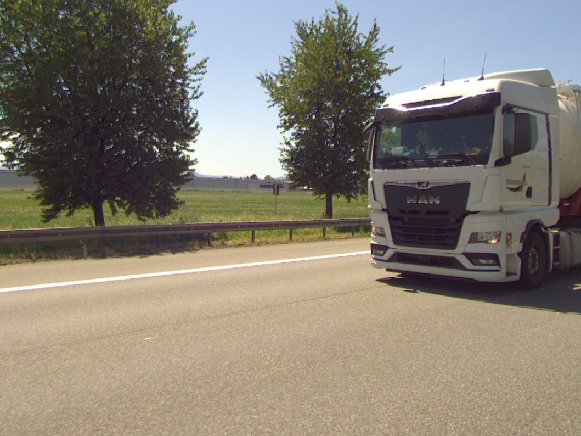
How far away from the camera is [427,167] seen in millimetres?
10049

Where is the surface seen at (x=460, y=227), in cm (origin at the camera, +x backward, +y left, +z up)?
(-964, -276, -14)

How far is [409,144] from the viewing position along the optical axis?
10.4m

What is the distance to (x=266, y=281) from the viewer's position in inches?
384

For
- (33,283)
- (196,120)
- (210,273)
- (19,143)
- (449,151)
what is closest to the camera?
(33,283)

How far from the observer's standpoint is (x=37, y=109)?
1664 cm

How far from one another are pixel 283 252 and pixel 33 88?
36.6 ft

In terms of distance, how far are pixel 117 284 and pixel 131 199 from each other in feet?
40.5

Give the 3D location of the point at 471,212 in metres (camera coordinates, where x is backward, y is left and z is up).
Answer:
(-9.56, -2.92, 0.10)

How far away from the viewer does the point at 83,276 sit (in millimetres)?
9647

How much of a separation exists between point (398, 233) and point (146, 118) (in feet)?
40.6

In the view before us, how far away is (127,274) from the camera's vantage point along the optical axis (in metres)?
10.4

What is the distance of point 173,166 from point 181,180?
99 centimetres

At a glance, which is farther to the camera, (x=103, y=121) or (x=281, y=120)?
(x=281, y=120)

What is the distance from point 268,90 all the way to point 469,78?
872 inches

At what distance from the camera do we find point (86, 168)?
1810cm

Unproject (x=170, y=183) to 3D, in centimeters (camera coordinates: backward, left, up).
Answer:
(-2314, 521, 142)

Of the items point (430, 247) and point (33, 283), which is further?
point (430, 247)

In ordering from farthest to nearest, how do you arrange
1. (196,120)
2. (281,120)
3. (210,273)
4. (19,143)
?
(281,120)
(196,120)
(19,143)
(210,273)

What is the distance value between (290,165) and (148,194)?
12.8 meters

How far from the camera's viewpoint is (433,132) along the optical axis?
11.3 m

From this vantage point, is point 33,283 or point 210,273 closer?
point 33,283

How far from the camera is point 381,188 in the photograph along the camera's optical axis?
10.7 metres
